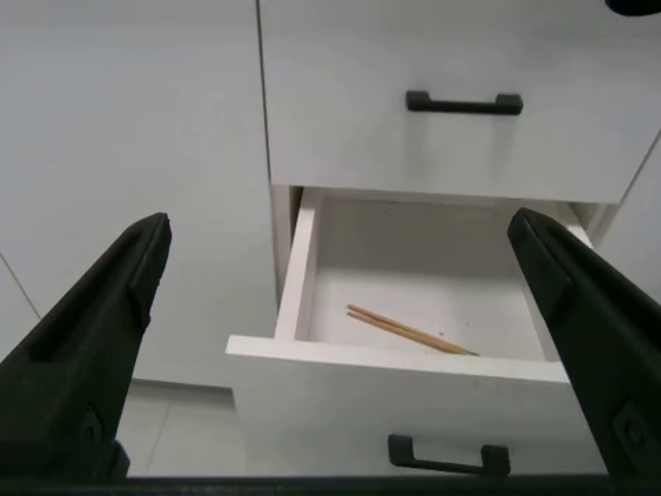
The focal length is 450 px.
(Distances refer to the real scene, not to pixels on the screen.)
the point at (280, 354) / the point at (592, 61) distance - 0.368 m.
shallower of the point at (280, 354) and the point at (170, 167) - The point at (280, 354).
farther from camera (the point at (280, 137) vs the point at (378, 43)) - The point at (280, 137).
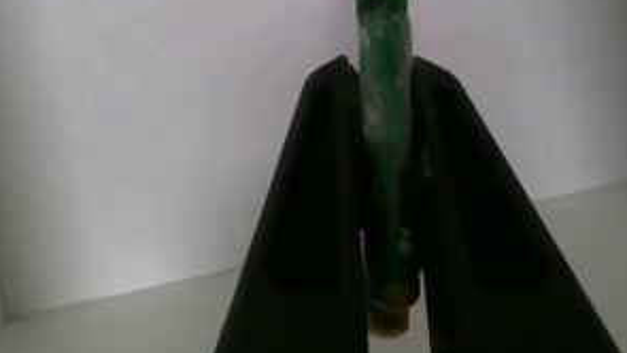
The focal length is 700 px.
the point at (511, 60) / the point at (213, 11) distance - 0.105 m.
